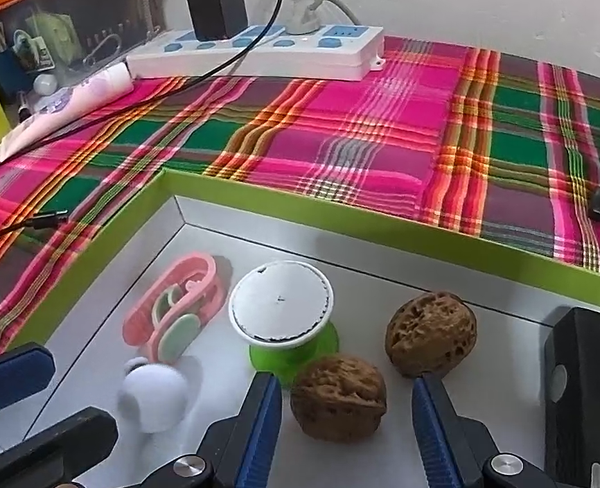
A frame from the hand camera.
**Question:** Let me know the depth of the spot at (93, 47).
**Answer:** about 456 mm

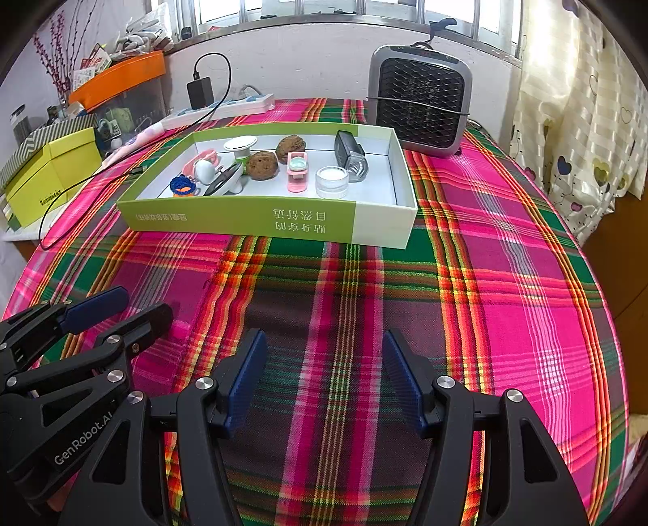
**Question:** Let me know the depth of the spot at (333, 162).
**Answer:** about 235 mm

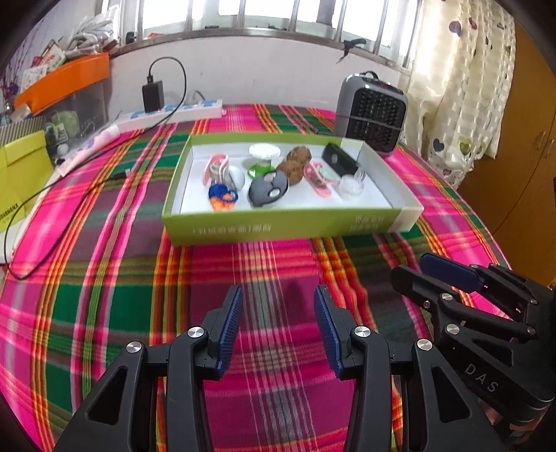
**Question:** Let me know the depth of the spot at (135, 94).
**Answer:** about 397 mm

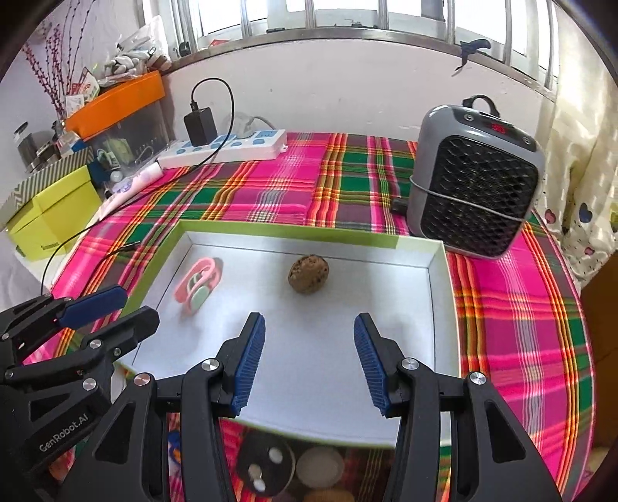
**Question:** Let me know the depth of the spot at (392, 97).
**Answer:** about 373 mm

